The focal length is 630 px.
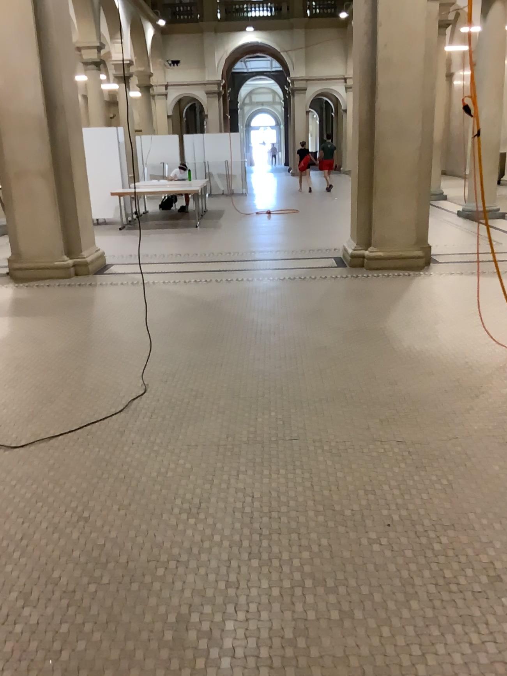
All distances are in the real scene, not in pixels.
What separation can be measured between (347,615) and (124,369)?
8.89 feet

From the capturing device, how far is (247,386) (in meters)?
4.03

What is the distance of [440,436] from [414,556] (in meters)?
1.04

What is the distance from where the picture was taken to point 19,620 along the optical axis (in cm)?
212

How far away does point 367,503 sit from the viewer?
2705 millimetres

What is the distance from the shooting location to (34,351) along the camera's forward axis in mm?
4849

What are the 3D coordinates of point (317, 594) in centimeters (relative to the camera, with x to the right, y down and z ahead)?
(22, 89, 217)

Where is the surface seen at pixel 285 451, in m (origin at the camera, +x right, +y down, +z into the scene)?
(0.16, 0.58, 3.20)

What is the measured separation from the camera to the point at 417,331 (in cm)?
489

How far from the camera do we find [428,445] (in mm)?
3187

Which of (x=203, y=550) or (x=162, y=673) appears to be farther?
(x=203, y=550)

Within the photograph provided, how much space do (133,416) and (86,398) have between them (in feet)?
1.48

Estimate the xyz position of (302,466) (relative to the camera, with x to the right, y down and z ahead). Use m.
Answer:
(0.24, 0.62, 3.05)

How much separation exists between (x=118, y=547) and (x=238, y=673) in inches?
31.1

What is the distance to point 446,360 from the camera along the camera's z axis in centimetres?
430

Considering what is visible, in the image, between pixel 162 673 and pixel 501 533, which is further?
pixel 501 533

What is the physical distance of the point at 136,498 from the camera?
2.82 metres

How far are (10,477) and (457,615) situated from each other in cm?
210

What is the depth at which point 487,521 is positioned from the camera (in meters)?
2.53

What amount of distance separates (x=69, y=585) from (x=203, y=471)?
0.90m
